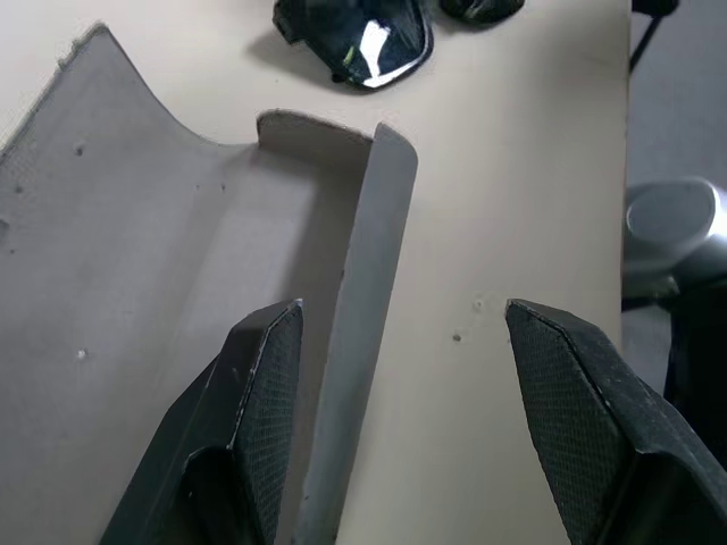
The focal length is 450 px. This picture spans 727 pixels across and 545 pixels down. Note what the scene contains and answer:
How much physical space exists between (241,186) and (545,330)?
12.6cm

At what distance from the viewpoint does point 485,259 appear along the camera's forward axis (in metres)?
0.165

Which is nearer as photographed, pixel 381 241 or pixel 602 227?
pixel 381 241

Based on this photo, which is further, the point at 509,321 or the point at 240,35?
the point at 240,35

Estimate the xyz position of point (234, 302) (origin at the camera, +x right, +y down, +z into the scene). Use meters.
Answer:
(-0.043, 0.009, 0.151)

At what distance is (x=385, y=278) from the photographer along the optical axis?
127 millimetres

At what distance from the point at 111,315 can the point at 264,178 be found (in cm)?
7.2

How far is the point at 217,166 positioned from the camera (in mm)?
172

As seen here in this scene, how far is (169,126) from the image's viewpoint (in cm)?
17.2

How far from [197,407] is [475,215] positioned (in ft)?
0.446

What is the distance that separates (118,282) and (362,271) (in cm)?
8.5

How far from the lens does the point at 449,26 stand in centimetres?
22.1

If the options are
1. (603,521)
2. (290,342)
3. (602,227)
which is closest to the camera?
(603,521)

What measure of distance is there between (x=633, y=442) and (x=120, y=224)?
0.156 m

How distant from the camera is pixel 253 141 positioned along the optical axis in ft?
0.587

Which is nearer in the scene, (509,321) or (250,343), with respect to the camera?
(250,343)

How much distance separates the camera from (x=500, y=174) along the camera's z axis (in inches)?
7.28

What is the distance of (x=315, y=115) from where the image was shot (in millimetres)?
190

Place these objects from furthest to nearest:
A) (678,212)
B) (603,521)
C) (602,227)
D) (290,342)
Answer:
(678,212) → (602,227) → (290,342) → (603,521)

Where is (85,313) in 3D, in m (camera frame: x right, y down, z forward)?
(-0.086, 0.012, 0.138)

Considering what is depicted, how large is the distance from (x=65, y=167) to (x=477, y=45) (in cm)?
18.8

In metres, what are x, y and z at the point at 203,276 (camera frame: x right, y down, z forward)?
(-0.054, 0.001, 0.153)

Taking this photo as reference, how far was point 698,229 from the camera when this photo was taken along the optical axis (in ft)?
1.026
